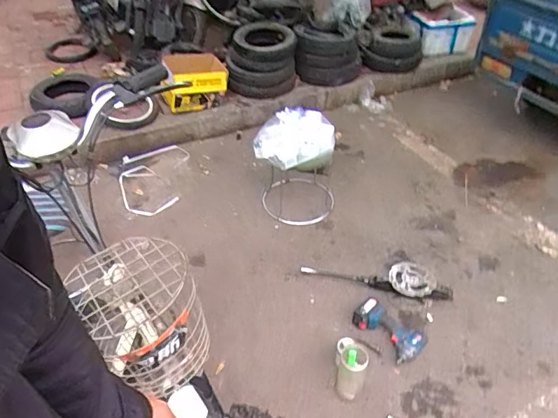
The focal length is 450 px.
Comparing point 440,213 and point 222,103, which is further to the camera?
point 222,103

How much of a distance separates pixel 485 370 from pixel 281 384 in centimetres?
69.7

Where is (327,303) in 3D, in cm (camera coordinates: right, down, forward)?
(18.6, 36.5, 173.5)

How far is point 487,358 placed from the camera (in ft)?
5.143

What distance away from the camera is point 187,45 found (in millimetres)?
2717

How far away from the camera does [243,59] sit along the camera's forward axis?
2.403 m

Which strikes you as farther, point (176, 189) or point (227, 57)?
point (227, 57)

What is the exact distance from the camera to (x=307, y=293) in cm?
178.4

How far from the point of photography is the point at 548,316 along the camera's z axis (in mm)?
1641

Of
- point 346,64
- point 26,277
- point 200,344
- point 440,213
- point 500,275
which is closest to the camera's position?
point 26,277

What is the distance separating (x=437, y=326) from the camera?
1.654 meters

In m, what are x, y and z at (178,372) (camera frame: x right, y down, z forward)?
(-0.216, 0.353, 0.980)

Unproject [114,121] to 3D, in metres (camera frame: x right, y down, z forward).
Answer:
(-0.864, -0.458, 2.365)

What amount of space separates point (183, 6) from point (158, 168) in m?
1.012

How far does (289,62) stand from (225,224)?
1.057 metres

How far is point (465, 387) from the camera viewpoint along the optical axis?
148.5cm

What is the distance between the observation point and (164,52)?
105.67 inches

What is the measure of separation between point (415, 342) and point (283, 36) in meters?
1.677

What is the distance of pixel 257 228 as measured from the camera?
2073mm

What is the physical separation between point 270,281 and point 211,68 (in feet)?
4.389

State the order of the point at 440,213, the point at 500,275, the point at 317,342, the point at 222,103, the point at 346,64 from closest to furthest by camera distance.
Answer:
the point at 317,342
the point at 500,275
the point at 440,213
the point at 222,103
the point at 346,64

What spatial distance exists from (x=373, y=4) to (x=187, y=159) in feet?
4.733

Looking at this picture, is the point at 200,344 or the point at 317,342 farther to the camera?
the point at 317,342
